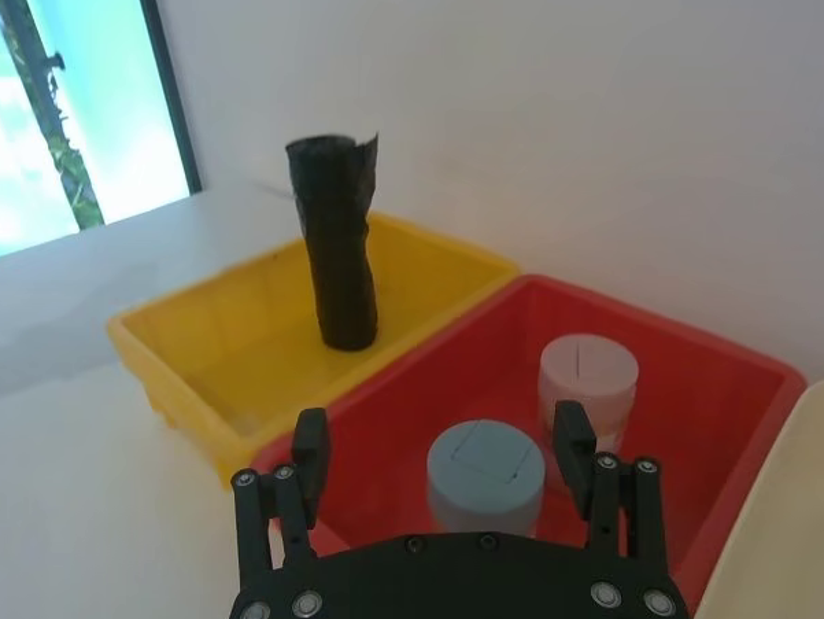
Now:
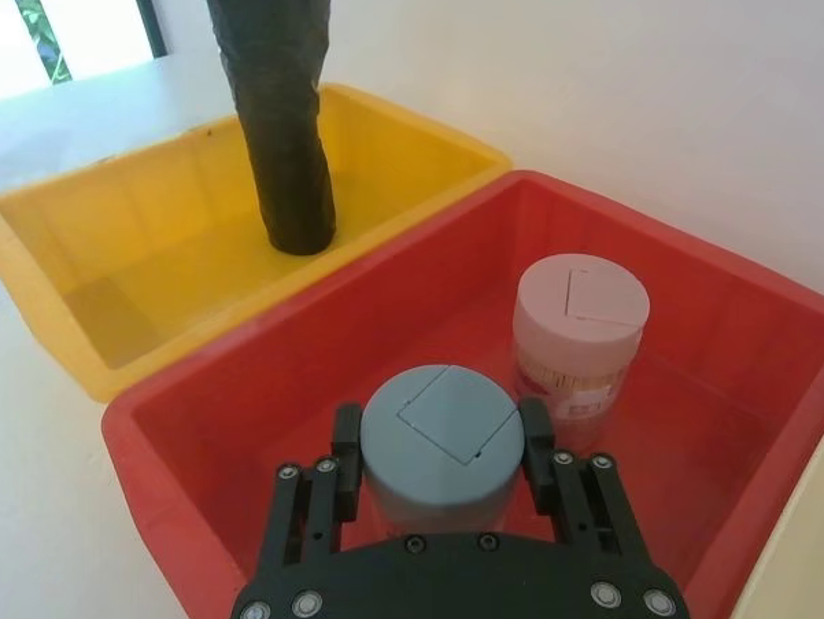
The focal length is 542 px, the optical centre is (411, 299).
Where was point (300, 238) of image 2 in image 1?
[353, 337]
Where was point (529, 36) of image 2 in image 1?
[524, 174]
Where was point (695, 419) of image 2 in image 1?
[685, 457]
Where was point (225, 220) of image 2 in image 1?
[284, 326]
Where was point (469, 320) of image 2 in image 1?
[498, 394]
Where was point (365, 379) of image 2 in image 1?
[423, 445]
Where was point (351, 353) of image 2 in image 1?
[413, 423]
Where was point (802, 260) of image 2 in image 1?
[750, 330]
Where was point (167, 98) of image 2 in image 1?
[216, 226]
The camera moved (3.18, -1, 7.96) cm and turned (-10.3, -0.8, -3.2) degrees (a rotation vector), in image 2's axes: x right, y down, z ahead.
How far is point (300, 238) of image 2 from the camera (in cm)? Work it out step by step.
Same point in image 1: (353, 337)
Lens distortion: small
Without the rotation = (353, 337) rotated by (10.3, 0.8, 3.2) degrees = (361, 236)
Disparity in x = 361 - 300 = 61 px
Pixels from centre = 361 - 411 = -50 px
Depth = (focal length · move right - pixels from centre · move ahead) / disparity = (542 · 3.18 - (-50) · 7.96) / 61 = (1723.56 - (-398)) / 61 = 2121.56 / 61 = 34.8 cm
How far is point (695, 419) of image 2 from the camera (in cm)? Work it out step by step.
Same point in image 1: (685, 457)
Lens distortion: small
Without the rotation = (685, 457) rotated by (10.3, 0.8, 3.2) degrees = (678, 371)
Disparity in y = 371 - 419 = -48 px
Pixels from centre = 371 - 299 = 72 px
Depth = (focal length · move down - pixels from centre · move ahead) / disparity = (542 · (-1) - 72 · 7.96) / (-48) = (-542 - 573.12) / (-48) = -1115.12 / (-48) = 23.2 cm
